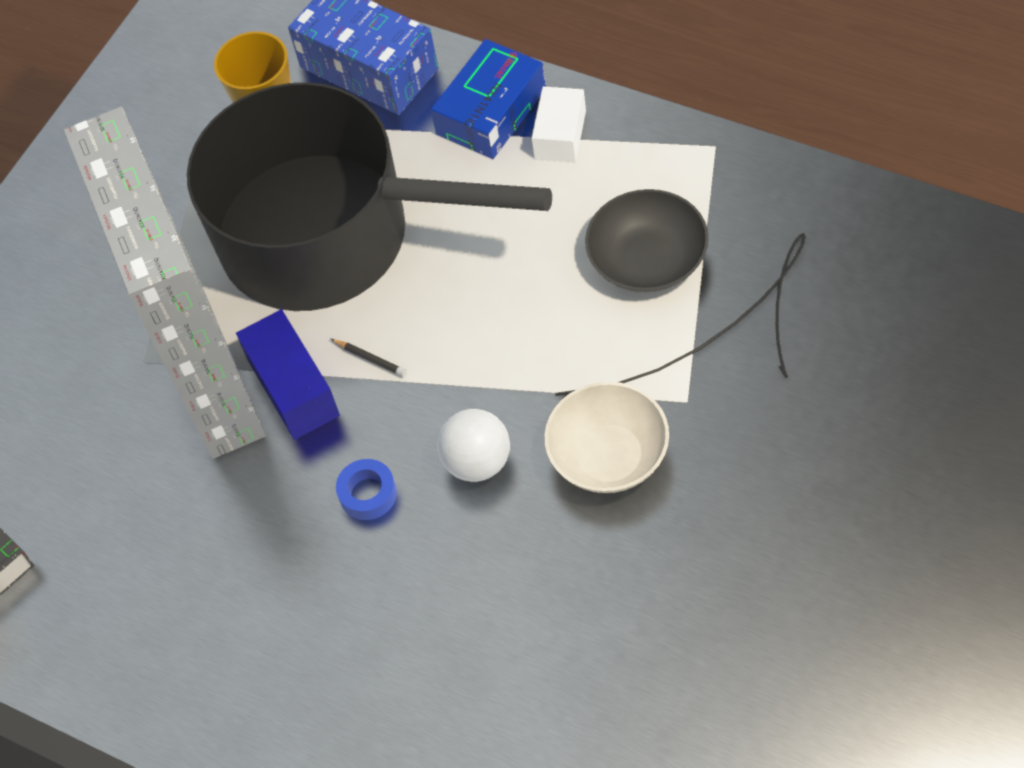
**Question:** How far is the box @ 488,98 from where the picture was taken? In cm, please. Answer in a sentence.
**Answer:** The distance from the camera to the box @ 488,98 is 188 cm.

**Question:** How far back from the lens is the pencil @ 372,358? In cm, please. Answer in a sentence.
**Answer:** The distance between the lens and the pencil @ 372,358 is 178 cm.

**Question:** How far is it from the box @ 488,98 over to the pencil @ 372,358? In cm, please. Answer in a sentence.
**Answer:** The straight-line distance between the box @ 488,98 and the pencil @ 372,358 is 31 cm.

**Question:** ok so the bowl @ 606,437 and the surface at 396,2, which one is further away from the camera in this shot
Answer in a sentence.
**Answer:** Between the bowl @ 606,437 and the surface at 396,2, the object deeper in the scene is the surface at 396,2.

**Question:** Not the pixel distance, the real one: how far is the surface at 287,87 from the bowl @ 606,437? In cm, please. Answer in a sentence.
**Answer:** The distance from the surface at 287,87 to the bowl @ 606,437 is 48 cm.

